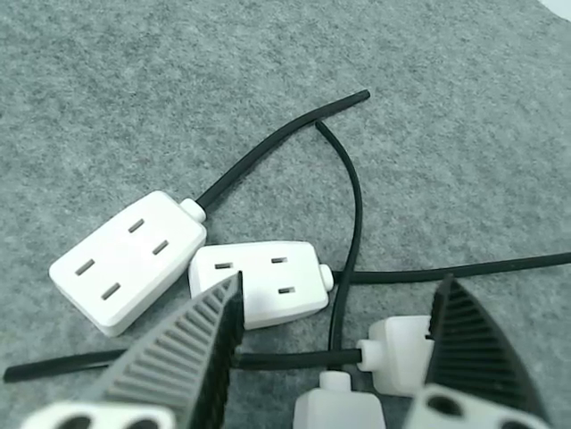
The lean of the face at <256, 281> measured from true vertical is 83°.
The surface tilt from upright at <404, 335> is 83°.
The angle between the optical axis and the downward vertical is 31°.
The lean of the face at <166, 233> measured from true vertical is 86°.
